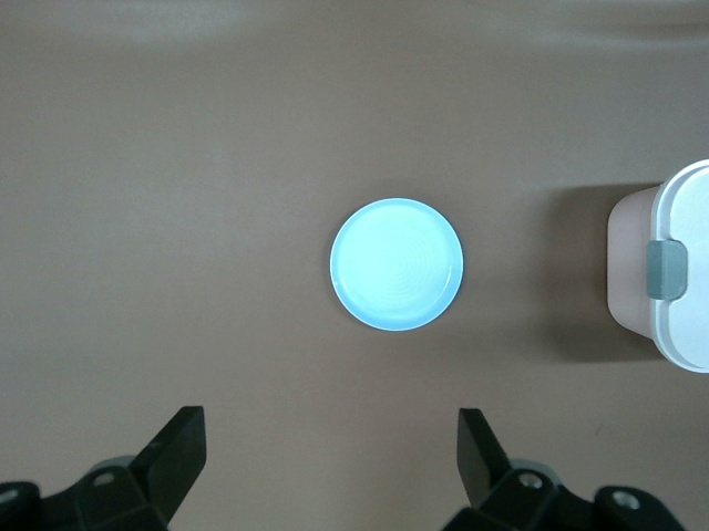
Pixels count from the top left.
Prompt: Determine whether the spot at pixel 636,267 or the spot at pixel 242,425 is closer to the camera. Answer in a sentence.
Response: The spot at pixel 636,267 is nearer the lens.

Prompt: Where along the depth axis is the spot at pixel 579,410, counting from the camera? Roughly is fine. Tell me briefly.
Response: 63 centimetres, roughly.

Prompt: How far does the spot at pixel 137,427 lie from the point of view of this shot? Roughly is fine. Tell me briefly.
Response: 63 centimetres from the camera.

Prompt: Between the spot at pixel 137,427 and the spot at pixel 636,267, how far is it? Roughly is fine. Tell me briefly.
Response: Around 72 centimetres, point to point.

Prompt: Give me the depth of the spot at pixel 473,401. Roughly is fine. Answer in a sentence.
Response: The camera is 63 centimetres from the spot at pixel 473,401.

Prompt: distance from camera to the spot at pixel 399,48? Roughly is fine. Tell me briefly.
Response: Roughly 60 centimetres from the viewpoint.

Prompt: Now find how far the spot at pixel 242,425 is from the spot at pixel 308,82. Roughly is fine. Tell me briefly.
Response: Around 51 centimetres, point to point.

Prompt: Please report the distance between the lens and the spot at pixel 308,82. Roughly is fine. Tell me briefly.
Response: Approximately 60 centimetres.

